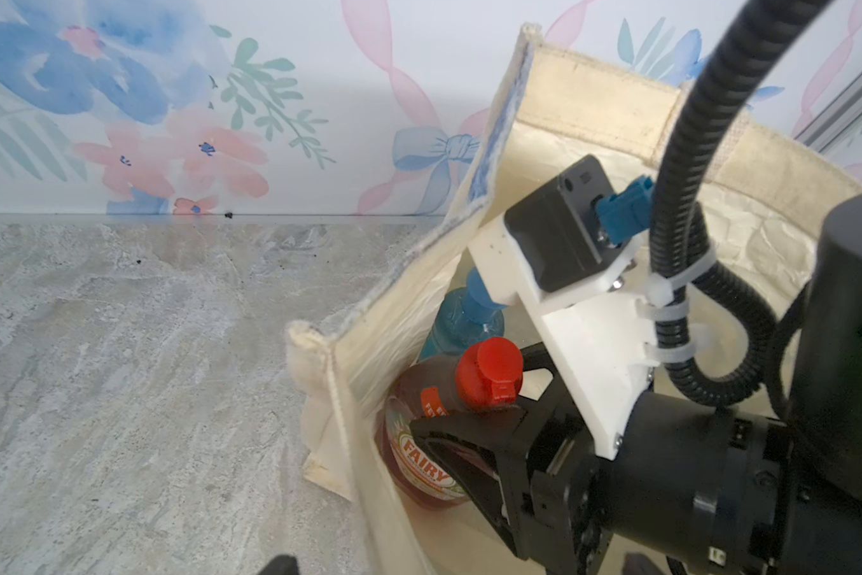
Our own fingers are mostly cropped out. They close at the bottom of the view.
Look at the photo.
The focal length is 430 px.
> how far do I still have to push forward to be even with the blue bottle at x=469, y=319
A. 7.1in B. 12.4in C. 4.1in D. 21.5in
A
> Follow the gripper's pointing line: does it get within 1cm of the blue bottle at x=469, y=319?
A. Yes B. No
B
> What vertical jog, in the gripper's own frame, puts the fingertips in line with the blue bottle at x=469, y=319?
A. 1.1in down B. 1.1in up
A
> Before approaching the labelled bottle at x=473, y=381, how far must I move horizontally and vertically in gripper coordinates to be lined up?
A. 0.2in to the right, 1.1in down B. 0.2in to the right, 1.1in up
A
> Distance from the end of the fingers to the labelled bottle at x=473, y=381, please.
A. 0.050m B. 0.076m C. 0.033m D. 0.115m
D
